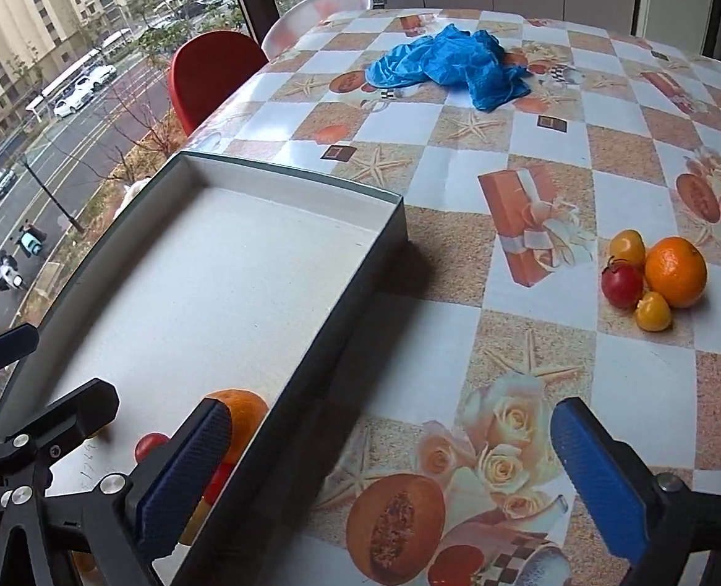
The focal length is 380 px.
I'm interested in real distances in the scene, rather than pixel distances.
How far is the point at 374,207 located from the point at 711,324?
21.2 cm

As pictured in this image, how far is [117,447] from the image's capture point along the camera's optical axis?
0.180 meters

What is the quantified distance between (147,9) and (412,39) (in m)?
2.356

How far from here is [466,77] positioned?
0.274 m

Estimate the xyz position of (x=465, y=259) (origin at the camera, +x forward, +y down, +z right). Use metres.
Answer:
(0.206, -0.019, 0.059)

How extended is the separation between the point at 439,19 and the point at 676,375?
1.717 feet

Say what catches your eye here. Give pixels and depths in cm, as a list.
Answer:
- red fruit (622, 284): 15.8 cm

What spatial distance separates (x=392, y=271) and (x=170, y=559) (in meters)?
0.203

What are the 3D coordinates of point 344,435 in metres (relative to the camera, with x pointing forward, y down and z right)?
(0.169, 0.066, -0.008)

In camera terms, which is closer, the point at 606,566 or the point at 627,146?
the point at 606,566

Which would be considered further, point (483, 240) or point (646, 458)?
point (483, 240)

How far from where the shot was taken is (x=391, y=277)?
211 millimetres

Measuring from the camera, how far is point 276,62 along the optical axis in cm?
41.7

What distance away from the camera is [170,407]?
18.8 cm

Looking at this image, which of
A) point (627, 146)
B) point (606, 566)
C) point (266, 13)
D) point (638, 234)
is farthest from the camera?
point (266, 13)

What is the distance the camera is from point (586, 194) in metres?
0.213

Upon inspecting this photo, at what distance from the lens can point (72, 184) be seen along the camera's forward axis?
1.926m

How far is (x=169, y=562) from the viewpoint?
141 millimetres
